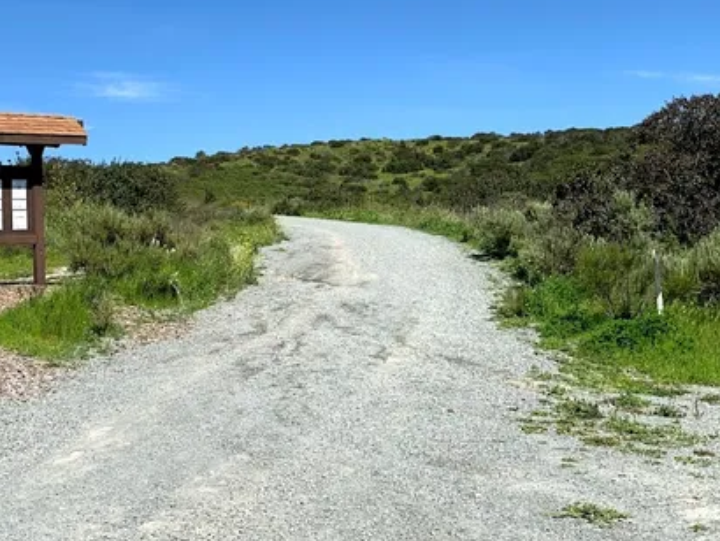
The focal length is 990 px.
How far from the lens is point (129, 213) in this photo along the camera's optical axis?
78.2 feet

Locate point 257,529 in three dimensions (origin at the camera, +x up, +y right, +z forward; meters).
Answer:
(-1.42, -0.57, 5.48)

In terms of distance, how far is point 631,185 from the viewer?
20.7m

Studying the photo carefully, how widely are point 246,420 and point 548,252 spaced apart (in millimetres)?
11717

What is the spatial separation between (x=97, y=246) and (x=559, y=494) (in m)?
13.6

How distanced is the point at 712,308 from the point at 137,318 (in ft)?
25.4

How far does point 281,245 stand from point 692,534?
69.5 feet

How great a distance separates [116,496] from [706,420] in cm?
511

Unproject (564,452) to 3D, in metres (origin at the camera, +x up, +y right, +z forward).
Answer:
(-1.33, 1.49, 7.45)

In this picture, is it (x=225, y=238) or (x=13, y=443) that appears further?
(x=225, y=238)

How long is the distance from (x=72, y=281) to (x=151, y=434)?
24.3 feet

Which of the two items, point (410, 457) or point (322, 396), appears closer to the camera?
point (410, 457)

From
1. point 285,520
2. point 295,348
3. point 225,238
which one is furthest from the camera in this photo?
point 225,238

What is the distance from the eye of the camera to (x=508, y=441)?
25.5ft

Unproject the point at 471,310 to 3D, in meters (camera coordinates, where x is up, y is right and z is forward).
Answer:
(-0.61, 1.73, 15.61)

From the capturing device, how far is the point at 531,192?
39.5m

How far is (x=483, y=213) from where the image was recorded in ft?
96.2

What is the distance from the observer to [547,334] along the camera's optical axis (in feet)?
43.7

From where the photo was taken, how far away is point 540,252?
1948 centimetres

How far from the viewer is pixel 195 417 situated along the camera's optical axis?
8.34 m

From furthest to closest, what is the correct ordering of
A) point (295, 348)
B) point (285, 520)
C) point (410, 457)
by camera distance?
point (295, 348) → point (410, 457) → point (285, 520)

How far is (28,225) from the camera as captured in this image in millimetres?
15563

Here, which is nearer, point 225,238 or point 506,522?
point 506,522
